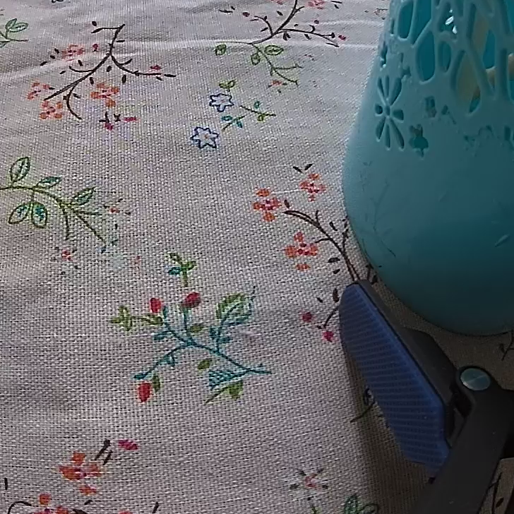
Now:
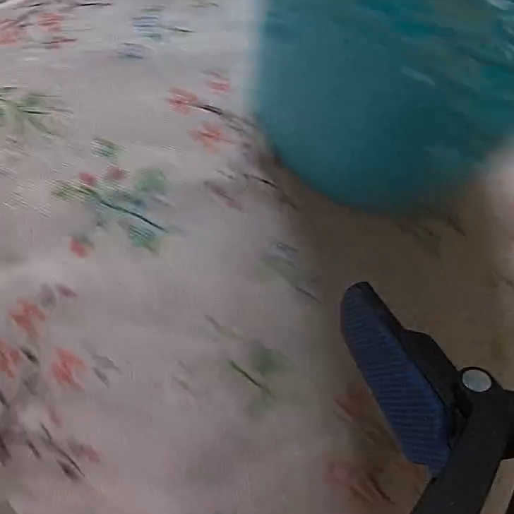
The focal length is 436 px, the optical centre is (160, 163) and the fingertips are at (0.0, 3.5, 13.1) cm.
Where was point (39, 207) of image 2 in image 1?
[91, 337]
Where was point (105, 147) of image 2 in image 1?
[175, 263]
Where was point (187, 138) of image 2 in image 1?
[273, 252]
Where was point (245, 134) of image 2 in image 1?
[335, 246]
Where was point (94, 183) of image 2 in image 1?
[162, 310]
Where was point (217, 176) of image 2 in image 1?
[304, 299]
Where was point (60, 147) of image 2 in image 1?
[120, 260]
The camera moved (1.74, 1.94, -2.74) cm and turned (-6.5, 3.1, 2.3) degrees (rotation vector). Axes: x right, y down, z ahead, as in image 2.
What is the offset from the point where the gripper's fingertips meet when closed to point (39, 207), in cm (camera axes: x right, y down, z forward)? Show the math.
Same point in image 1: (91, 337)
Lens distortion: too large to triangulate
Estimated depth ~ 13.7 cm
Right of the camera = (x - centre x) * depth / focal length = (39 - 160) * 13.7 / 436 = -3.8 cm
Down from the camera = (y - centre y) * depth / focal length = (207 - 163) * 13.7 / 436 = 1.4 cm
Offset = (right, down, depth) - fingertips = (-3.8, 1.4, 13.7) - (0.0, 3.5, 13.1) = (-3.8, -2.1, 0.6) cm
Would closing now pinch that exact spot? maybe
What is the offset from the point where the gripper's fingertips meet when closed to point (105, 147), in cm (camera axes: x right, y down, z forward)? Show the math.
Same point in image 1: (175, 263)
Lens distortion: small
Corrected for the turn = (175, 263) rotated by (6.5, -3.1, -2.3) degrees = (154, 212)
Shift in y = 212 - 147 = 65 px
Pixels from centre = 212 - 163 = 49 px
Depth = (focal length * move down - pixels from centre * move ahead) / shift = (436 * 1.94 - 49 * (-2.74)) / 65 = (845.84 - (-134.26)) / 65 = 980.1 / 65 = 15.1 cm
Right of the camera = (x - centre x) * depth / focal length = (105 - 160) * 15.1 / 436 = -1.9 cm
Down from the camera = (y - centre y) * depth / focal length = (147 - 163) * 15.1 / 436 = -0.6 cm
Offset = (right, down, depth) - fingertips = (-1.9, -0.6, 15.1) - (0.0, 3.5, 13.1) = (-1.9, -4.1, 2.0) cm
Would closing now pinch that exact spot? no
